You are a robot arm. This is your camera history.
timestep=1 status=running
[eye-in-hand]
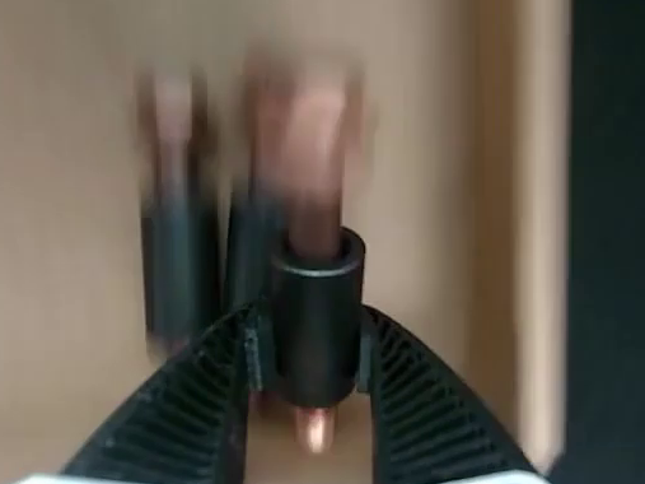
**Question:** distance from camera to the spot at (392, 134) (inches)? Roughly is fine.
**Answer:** 6 inches

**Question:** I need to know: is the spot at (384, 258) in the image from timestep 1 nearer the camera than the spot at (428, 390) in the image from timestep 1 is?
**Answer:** No

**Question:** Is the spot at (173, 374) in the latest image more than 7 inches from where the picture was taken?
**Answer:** No

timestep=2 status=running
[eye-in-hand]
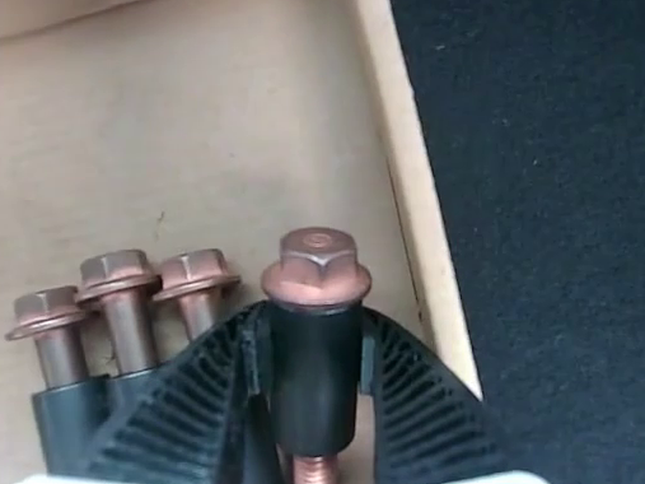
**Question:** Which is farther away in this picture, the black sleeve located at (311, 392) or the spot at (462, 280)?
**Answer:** The spot at (462, 280)

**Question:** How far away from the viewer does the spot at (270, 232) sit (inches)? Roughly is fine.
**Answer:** 6 inches

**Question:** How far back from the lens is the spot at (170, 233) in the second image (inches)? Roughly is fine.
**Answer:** 6 inches

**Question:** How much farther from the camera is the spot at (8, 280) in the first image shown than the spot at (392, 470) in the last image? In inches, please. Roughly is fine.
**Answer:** 3 inches

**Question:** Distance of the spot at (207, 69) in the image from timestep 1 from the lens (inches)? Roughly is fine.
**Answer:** 6 inches

